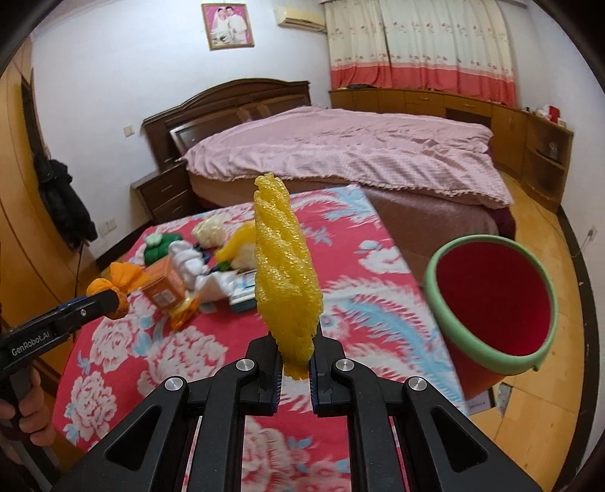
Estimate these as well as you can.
If you stretched a string from pixel column 294, row 82 straight to pixel column 397, row 156, how long would it be? In metres, please. Round it.

roughly 2.4 m

Depth to pixel column 450, row 323, please. In metres, please. Round it.

About 0.2 m.

What's the distance from my viewpoint to pixel column 388, row 79? In metres, please. Round it.

About 2.3 m.

Need depth of pixel column 397, row 156 from the camera. In metres, please. Round it.

Somewhere near 0.7 m.

Which is nearer in depth, pixel column 114, row 200 or pixel column 319, row 375?

Going with pixel column 319, row 375.

Please report the distance between the lens and pixel column 294, row 82. In metres, please. Round it.

About 2.3 m.

Need depth of pixel column 357, row 94 from the camera. In metres, please. Round it.

Its depth is about 2.6 m.

What's the length of the vector from pixel column 357, row 94 to pixel column 114, row 200? In metres, please. Round it.

That's roughly 3.2 m.

